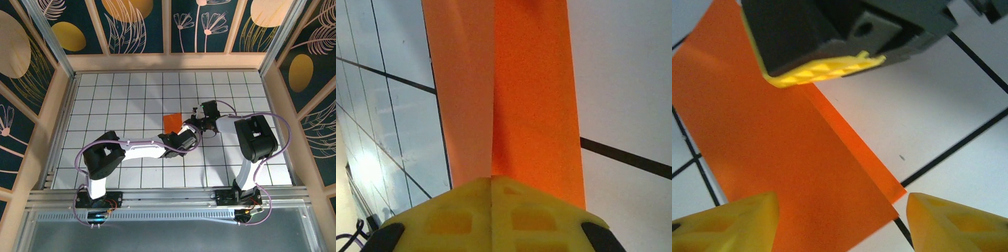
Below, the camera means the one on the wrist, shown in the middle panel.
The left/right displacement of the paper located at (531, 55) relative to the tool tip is 1.5 cm to the right.
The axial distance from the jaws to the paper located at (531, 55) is 3.0 cm.
